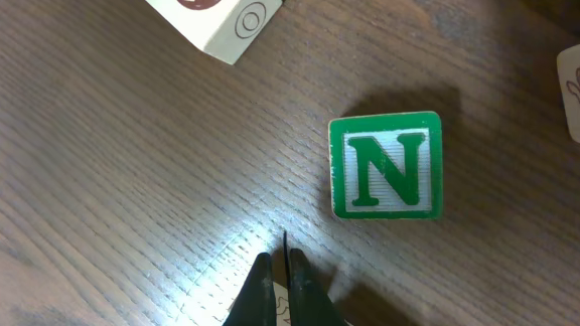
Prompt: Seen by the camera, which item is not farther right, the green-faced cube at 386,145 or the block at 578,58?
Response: the green-faced cube

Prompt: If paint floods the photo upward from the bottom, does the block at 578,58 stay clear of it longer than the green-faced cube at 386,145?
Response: yes

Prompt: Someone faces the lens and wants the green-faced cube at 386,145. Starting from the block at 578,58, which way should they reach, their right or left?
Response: right

